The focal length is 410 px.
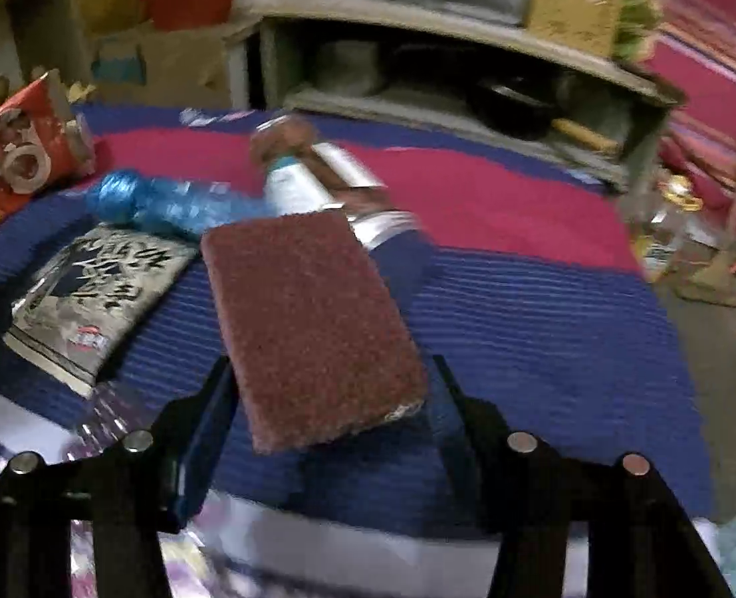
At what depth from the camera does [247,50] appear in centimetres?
59.9

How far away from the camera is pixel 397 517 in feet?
0.49

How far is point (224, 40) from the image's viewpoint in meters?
0.51

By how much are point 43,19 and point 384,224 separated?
868 millimetres

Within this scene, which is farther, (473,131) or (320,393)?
(473,131)

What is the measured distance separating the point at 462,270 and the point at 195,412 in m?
0.19

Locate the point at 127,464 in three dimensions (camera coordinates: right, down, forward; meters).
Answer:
(-0.043, 0.032, 0.062)

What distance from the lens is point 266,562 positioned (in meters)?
0.13

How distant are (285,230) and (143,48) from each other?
26.45 inches

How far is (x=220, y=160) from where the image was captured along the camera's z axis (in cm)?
29.9

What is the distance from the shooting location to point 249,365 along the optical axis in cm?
11.2

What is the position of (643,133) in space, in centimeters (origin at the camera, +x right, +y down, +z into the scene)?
(49.9, -27.3, 56.3)

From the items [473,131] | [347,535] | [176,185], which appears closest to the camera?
[347,535]

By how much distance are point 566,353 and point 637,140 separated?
2.044 feet

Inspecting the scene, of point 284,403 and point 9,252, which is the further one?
point 9,252

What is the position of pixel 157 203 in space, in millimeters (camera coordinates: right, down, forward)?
(-123, -54, 212)

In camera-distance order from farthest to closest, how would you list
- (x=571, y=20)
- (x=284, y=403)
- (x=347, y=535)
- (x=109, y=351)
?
1. (x=571, y=20)
2. (x=109, y=351)
3. (x=347, y=535)
4. (x=284, y=403)

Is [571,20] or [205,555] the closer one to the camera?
[205,555]

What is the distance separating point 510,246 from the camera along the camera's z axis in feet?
0.82

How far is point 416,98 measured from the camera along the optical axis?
0.77 m

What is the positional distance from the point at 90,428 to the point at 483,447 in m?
0.17

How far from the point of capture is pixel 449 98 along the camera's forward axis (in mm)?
774

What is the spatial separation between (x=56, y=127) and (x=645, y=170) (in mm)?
826
